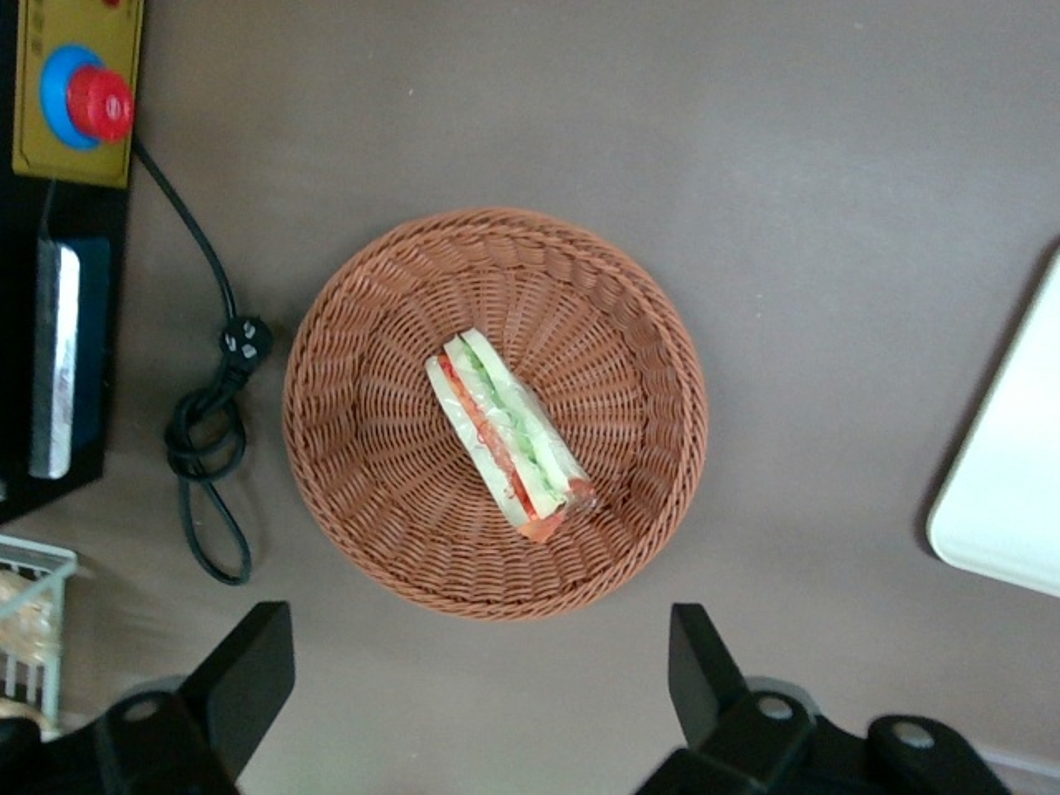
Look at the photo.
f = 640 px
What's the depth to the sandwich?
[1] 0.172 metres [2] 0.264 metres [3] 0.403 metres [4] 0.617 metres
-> [3]
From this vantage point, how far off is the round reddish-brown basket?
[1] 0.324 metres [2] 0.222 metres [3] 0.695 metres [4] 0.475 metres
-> [4]
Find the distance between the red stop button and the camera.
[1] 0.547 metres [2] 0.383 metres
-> [2]
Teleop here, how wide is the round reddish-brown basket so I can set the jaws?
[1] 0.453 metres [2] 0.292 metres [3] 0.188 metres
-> [2]
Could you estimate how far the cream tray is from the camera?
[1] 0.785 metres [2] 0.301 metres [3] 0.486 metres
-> [3]
